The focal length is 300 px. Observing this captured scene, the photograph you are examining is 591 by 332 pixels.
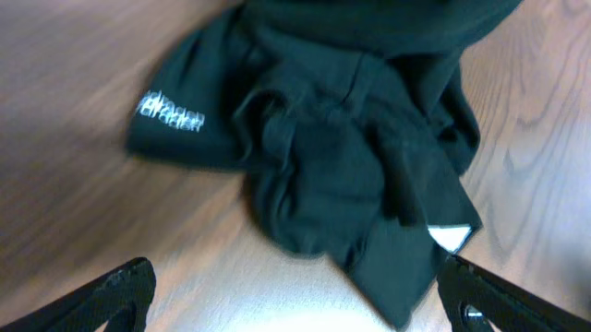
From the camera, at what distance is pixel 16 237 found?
6.08 inches

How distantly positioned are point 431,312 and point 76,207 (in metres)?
0.264

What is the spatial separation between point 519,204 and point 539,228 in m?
0.037

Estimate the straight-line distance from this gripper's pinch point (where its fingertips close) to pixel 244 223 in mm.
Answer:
113

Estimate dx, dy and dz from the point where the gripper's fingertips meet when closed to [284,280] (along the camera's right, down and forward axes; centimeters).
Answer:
(-0.8, 4.4, 10.8)

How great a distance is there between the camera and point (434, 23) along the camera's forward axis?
197 millimetres

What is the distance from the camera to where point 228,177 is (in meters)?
0.207

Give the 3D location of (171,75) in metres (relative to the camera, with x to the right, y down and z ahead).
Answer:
(-0.082, -0.059, 0.193)

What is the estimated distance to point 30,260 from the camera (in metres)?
0.154

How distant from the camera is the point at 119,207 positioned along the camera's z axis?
0.176 m

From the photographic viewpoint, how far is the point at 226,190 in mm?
204

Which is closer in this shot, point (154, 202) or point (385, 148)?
point (154, 202)

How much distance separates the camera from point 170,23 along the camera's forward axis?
22.1cm

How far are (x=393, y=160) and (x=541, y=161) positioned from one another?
27.3 cm

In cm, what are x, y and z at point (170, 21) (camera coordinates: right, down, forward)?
(-9.5, -10.8, 22.2)

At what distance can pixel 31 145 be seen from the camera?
168 millimetres

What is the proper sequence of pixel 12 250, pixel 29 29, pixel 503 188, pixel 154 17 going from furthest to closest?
pixel 503 188
pixel 154 17
pixel 29 29
pixel 12 250

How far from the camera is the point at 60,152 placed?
0.565ft

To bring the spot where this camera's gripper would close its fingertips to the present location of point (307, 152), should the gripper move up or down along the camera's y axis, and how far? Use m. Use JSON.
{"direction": "up", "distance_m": 0.043}

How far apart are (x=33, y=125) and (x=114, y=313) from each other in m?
0.155

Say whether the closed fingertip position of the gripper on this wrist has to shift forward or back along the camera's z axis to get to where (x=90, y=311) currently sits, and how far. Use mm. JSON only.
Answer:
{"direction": "back", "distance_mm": 29}

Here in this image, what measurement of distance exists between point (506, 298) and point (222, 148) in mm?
164

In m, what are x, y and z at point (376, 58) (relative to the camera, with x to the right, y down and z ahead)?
(0.059, -0.082, 0.226)

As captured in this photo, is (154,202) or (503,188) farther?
(503,188)

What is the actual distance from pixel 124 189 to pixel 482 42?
43.7 cm

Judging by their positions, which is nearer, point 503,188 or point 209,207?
point 209,207

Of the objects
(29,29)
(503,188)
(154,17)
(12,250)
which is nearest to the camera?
(12,250)
